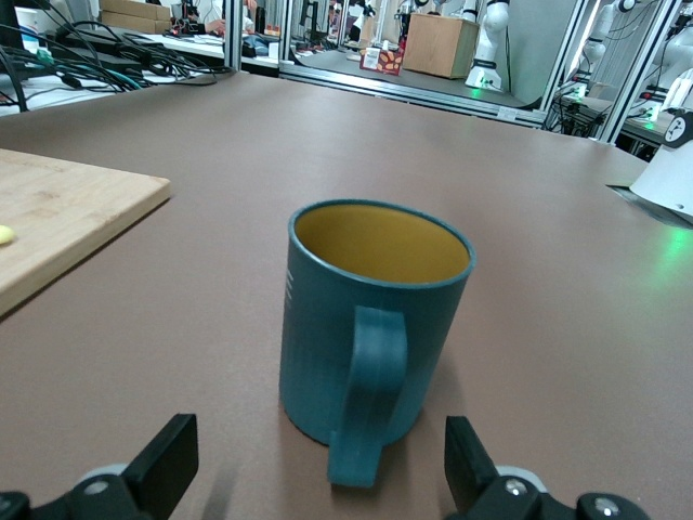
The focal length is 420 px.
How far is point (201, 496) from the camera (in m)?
0.164
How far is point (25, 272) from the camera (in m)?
0.243
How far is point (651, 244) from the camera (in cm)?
52.7
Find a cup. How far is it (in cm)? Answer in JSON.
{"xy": [369, 282], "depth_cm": 14.2}
